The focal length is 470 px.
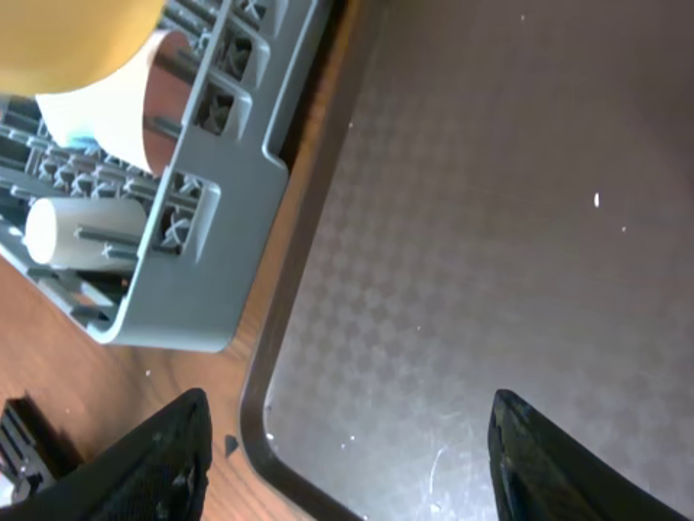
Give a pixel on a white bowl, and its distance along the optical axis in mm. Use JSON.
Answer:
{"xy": [104, 107], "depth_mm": 343}

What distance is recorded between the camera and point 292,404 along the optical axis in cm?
34.7

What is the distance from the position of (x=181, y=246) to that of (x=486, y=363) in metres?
0.23

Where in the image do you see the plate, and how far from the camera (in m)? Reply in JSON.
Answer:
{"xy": [18, 36], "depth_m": 0.257}

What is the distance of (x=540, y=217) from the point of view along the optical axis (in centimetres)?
27.0

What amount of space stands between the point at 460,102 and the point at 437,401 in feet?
0.63

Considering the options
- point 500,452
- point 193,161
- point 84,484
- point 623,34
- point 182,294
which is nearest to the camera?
point 84,484

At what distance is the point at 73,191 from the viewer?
56.6 centimetres

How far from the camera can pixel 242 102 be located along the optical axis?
34.3 centimetres

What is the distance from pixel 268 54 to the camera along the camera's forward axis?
1.127 feet

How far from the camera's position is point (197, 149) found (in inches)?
12.74

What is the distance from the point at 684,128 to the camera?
0.24m

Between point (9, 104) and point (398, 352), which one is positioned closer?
point (398, 352)

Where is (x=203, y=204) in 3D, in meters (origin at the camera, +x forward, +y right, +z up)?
(0.347, -0.107, 0.041)

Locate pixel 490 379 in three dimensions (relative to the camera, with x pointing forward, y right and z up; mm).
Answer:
(271, 83, -69)

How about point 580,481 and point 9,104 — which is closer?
point 580,481

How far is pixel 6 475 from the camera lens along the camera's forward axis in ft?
1.76

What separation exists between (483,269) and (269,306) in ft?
0.56

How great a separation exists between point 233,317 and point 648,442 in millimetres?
295
